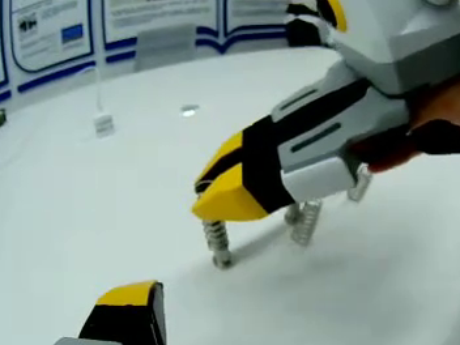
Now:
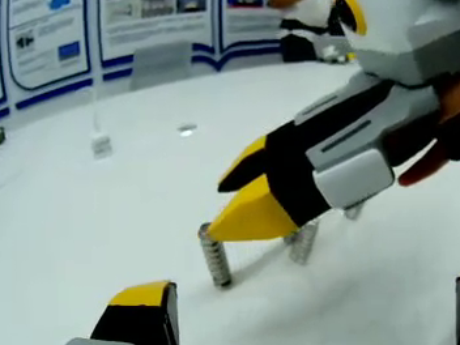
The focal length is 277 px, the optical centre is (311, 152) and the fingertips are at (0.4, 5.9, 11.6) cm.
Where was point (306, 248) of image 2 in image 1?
[308, 228]
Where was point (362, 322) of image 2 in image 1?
[361, 305]
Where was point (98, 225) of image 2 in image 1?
[98, 205]
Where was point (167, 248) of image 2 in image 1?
[165, 232]
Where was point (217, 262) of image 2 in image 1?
[218, 241]
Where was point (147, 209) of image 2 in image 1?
[146, 189]
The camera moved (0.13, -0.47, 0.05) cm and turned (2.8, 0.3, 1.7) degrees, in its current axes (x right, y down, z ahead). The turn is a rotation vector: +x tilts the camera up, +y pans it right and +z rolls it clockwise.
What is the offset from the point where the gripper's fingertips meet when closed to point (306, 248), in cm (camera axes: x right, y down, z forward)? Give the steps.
In image 1: (308, 228)
Lens distortion: small
With the camera's turn undone = (308, 228) rotated by (-2.8, -0.3, -1.7) degrees = (309, 243)
Shift in y = 243 - 248 = -5 px, too small to triangulate
Depth by eye ≈ 22.6 cm
Right of the camera ≈ -0.4 cm
Down from the camera ≈ 8.1 cm
From the fingertips = (right, down, depth) - fingertips = (-0.4, 8.1, 22.6) - (0.4, 5.9, 11.6) = (-0.8, 2.2, 11.0) cm
Is that point where the fingertips would close? no
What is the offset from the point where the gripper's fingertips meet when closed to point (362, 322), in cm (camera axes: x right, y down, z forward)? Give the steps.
In image 1: (361, 305)
Lens distortion: too large to triangulate
Depth by eye ≈ 16.3 cm
Right of the camera ≈ 3.5 cm
Down from the camera ≈ 11.6 cm
From the fingertips = (right, down, depth) - fingertips = (3.5, 11.6, 16.3) - (0.4, 5.9, 11.6) = (3.1, 5.7, 4.7) cm
Is that point where the fingertips would close? no
